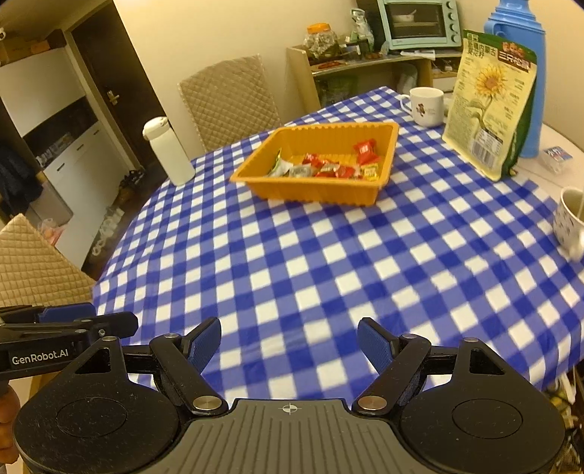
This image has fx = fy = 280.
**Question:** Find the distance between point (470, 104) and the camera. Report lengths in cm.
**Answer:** Approx. 42 cm

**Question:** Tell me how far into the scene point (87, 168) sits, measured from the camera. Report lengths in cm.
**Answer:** Approx. 215 cm

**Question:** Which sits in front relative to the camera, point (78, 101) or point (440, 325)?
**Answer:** Point (440, 325)

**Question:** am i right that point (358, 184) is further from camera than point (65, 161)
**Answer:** Nope

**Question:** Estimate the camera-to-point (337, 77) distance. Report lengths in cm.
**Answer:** Approx. 140 cm

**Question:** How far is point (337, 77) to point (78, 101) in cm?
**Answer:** Approx. 272 cm

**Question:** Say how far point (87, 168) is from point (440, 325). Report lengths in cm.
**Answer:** Approx. 296 cm

